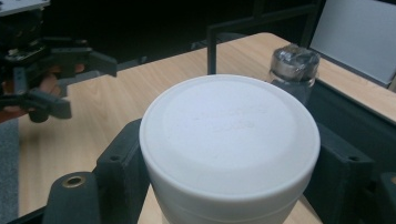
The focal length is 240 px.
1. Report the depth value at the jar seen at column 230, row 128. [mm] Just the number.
76
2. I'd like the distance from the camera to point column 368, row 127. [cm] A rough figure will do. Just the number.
38
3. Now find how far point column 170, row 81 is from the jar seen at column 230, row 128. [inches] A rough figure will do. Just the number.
19
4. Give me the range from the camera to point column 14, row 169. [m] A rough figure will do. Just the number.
1.13
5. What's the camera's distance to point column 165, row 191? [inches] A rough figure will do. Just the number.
3
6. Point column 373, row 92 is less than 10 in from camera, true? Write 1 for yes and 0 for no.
0
